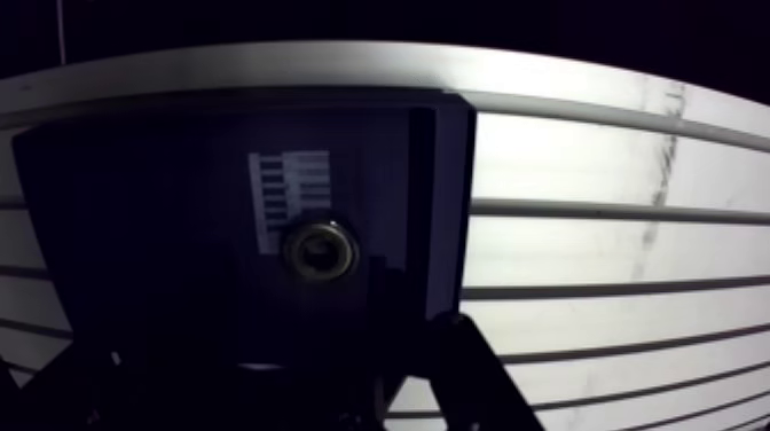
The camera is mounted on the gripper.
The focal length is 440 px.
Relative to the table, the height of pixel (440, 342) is 9.6 centimetres.
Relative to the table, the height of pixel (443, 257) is 2.9 centimetres.
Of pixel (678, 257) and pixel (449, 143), pixel (678, 257) is lower.
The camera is 18.7 centimetres above the table.
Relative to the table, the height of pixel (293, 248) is 1.5 centimetres.
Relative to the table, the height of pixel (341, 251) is 1.6 centimetres.
